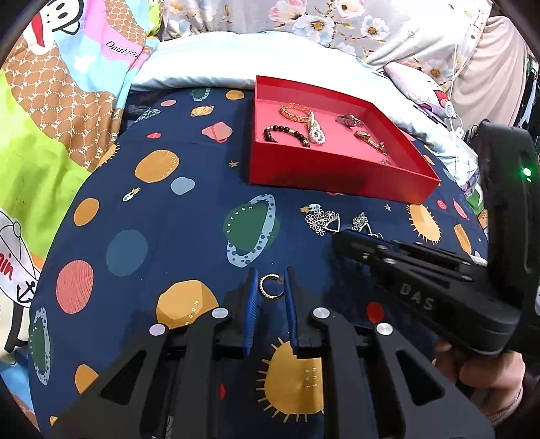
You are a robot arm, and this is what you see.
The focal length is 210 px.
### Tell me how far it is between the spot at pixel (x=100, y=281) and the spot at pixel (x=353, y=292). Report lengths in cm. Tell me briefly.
Straight-line distance, the spot at pixel (x=100, y=281) to the spot at pixel (x=353, y=292): 20.5cm.

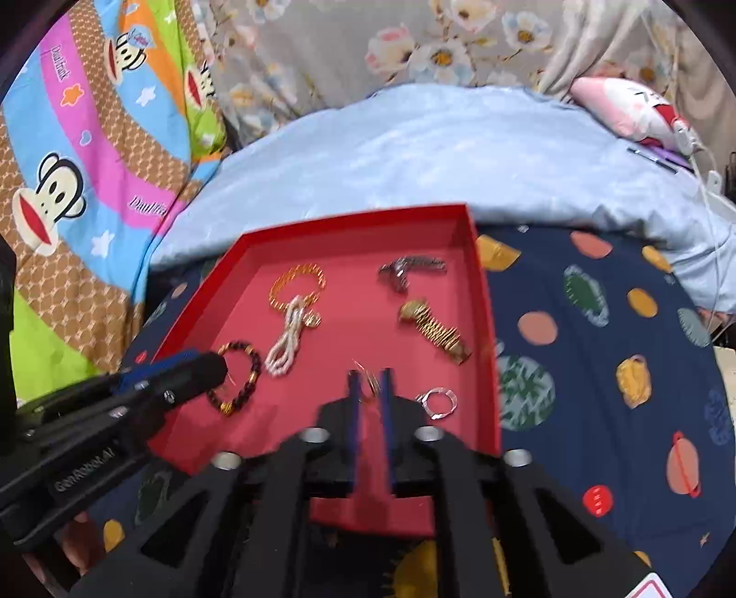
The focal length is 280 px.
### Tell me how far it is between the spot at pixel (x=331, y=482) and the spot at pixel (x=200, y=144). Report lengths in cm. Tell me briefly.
Straight-line distance, the spot at pixel (x=331, y=482) to the spot at pixel (x=200, y=144): 99.8cm.

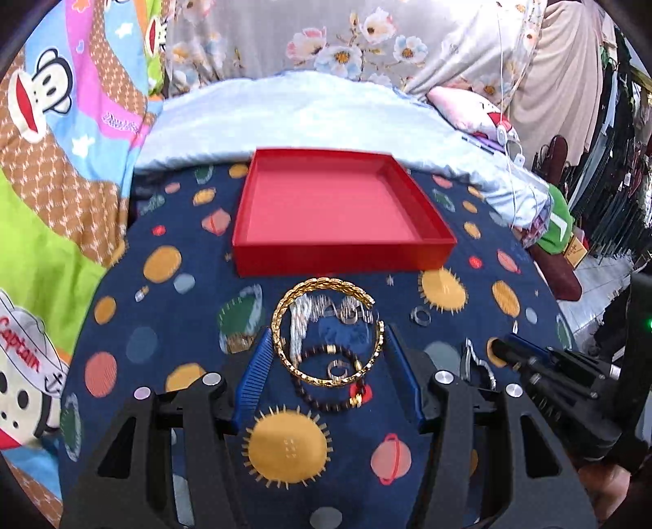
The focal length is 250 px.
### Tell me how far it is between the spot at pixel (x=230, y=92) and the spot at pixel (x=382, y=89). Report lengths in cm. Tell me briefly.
Straight-line distance, the spot at pixel (x=230, y=92) to the spot at pixel (x=382, y=89): 69.3cm.

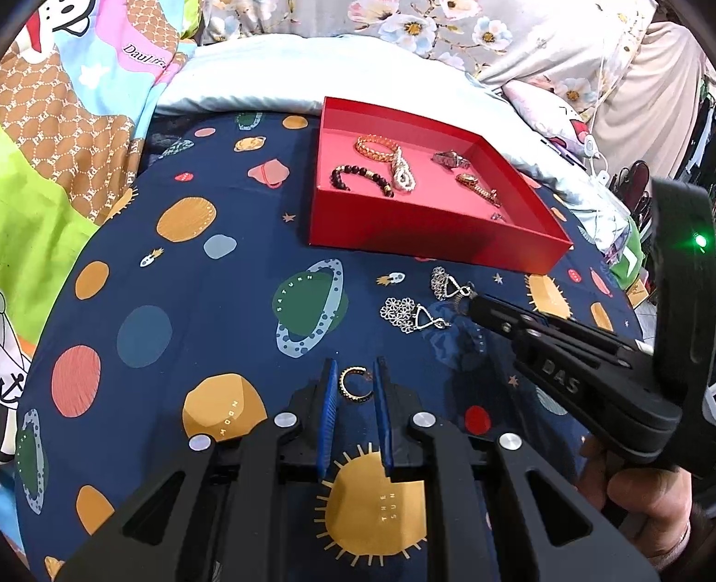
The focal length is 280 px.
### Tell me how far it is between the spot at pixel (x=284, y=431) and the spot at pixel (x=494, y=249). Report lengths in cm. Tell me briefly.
Straight-line distance, the spot at pixel (x=284, y=431) to the spot at pixel (x=494, y=249): 21.2cm.

